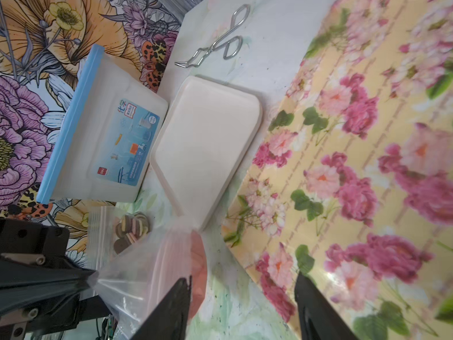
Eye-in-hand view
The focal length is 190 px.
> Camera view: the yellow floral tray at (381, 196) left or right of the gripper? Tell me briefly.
Right, I think.
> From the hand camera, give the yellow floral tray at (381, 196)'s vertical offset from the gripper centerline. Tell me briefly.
Move 0.006 m up.
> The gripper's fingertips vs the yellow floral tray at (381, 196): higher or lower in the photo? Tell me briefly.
The gripper's fingertips are lower in the photo.
